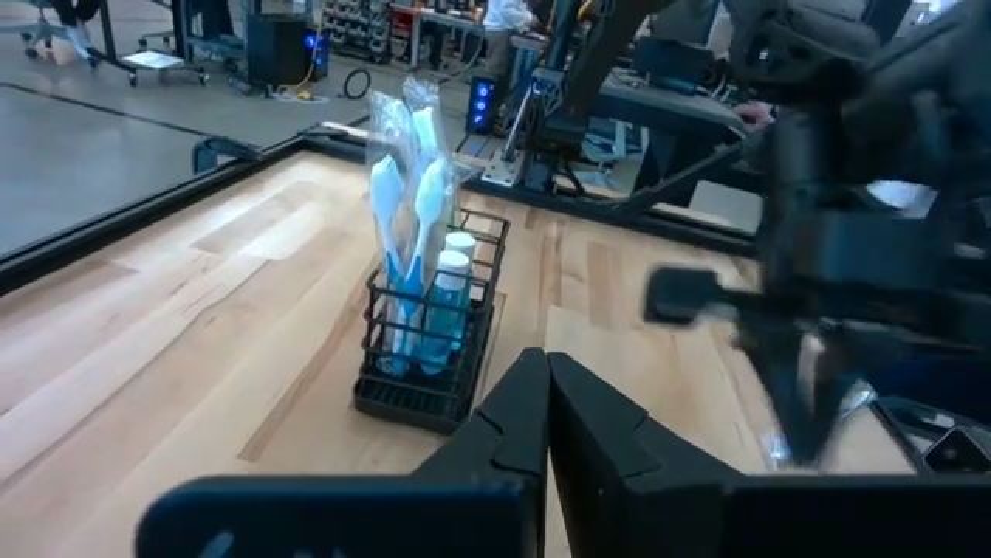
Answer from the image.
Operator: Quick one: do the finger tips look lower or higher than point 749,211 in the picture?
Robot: lower
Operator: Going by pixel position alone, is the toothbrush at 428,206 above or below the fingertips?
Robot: above
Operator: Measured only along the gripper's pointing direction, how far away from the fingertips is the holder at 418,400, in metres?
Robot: 0.193
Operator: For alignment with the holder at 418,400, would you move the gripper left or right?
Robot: left
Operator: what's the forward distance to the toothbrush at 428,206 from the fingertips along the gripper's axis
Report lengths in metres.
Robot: 0.145
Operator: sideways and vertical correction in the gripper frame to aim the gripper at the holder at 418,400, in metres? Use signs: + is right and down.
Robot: [-0.065, 0.134]
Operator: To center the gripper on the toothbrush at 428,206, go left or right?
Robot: left
